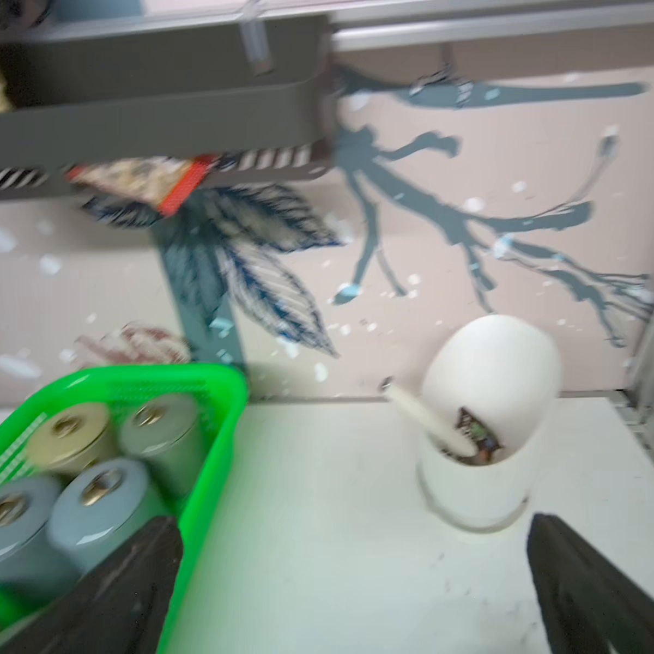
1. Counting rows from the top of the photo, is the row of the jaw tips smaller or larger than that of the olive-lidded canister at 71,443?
The row number is larger for the jaw tips.
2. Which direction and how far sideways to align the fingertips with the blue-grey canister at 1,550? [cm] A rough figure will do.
It comes to 29 centimetres to the left.
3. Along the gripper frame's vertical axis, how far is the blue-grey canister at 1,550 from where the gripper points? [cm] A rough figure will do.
The gripper's vertical error to the blue-grey canister at 1,550, expressed in its own frame, is 21 centimetres down.
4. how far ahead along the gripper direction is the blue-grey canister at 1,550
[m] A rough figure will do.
About 0.13 metres.
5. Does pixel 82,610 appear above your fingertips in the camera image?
No.
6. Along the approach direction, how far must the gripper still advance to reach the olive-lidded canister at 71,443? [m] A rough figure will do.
Close to 0.22 metres.
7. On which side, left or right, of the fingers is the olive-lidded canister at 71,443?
left
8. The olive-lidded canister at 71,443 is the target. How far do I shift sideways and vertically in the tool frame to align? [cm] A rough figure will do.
Move 29 centimetres to the left and 19 centimetres down.
